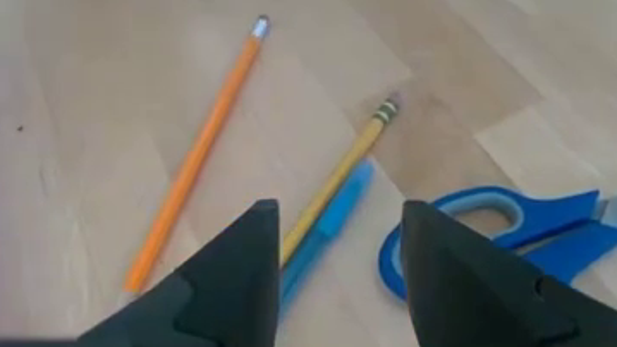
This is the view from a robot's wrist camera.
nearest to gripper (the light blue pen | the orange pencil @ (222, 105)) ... light blue pen
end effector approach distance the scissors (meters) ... 0.103
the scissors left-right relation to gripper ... right
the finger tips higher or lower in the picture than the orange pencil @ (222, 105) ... lower
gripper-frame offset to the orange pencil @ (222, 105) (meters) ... 0.049 to the left; 0.033 down; 0.177 forward
